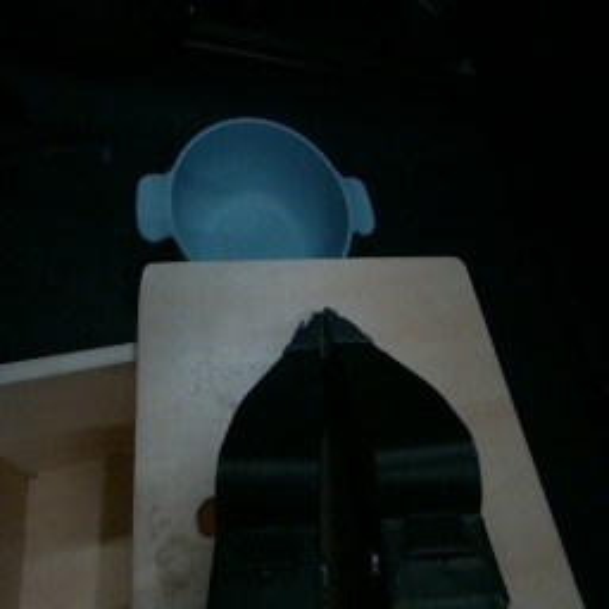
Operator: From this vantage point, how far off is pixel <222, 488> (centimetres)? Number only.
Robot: 7.1
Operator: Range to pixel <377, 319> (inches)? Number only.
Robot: 6.3
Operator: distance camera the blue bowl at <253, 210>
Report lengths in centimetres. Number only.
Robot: 34.0
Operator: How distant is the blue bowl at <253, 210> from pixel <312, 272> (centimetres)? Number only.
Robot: 19.3
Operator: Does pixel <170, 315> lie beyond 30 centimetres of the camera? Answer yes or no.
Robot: No.
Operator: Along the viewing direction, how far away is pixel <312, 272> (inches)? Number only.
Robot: 6.4
